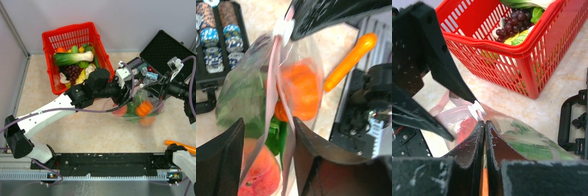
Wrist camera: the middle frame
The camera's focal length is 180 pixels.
### please estimate depth for the spot at pixel (210, 15)
(A) 14.8 centimeters
(B) 23.8 centimeters
(C) 61.7 centimeters
(D) 38.3 centimeters
D

### Is the spot at pixel (238, 153) nearer to the camera than the spot at pixel (226, 66), or the other way round?
(A) the spot at pixel (226, 66)
(B) the spot at pixel (238, 153)
B

### From the camera's point of view, is the spot at pixel (312, 16) more than 5 centimeters away?
(A) Yes
(B) No
A

